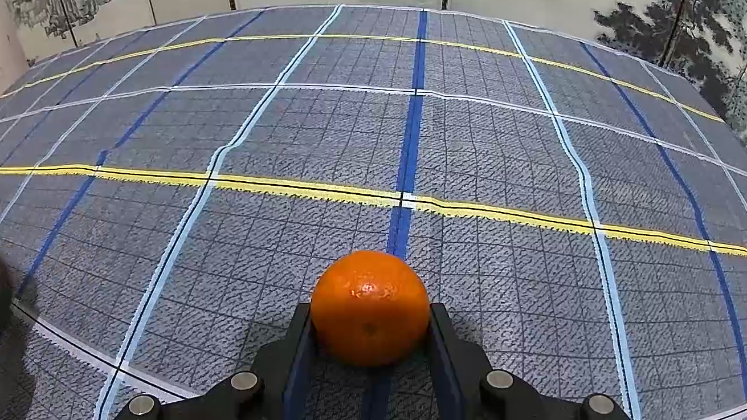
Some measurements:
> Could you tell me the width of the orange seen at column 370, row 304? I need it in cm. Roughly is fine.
4 cm.
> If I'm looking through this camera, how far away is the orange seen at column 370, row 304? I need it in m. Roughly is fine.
0.10 m.
